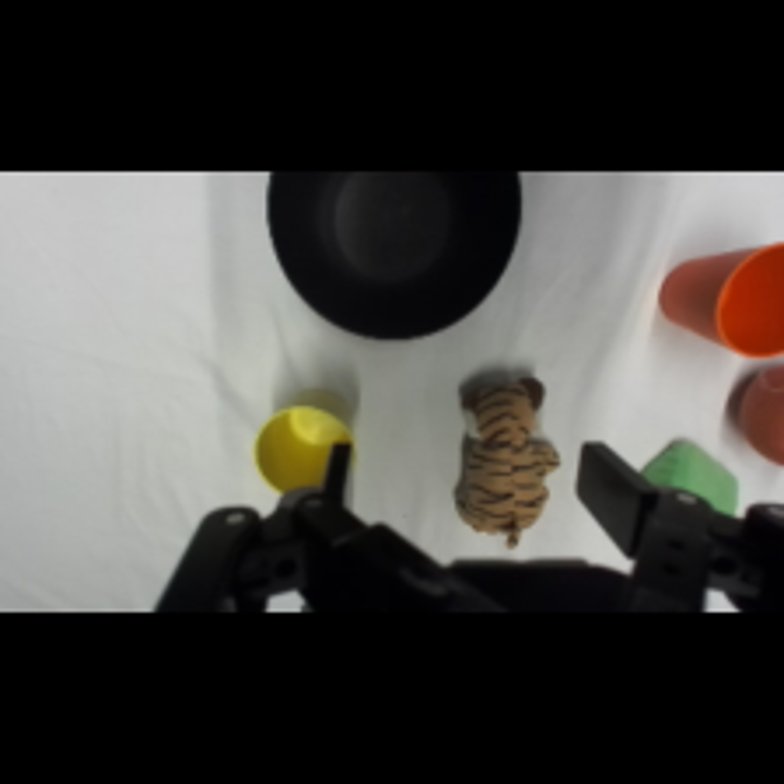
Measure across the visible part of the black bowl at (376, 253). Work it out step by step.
Physical size: about 17.0 cm
Edge pixels: (278, 255), (509, 255)
Size in pixels = 509 - 278 = 231 px
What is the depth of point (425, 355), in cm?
38.8
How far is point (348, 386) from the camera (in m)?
0.397
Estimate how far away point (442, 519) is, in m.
0.439
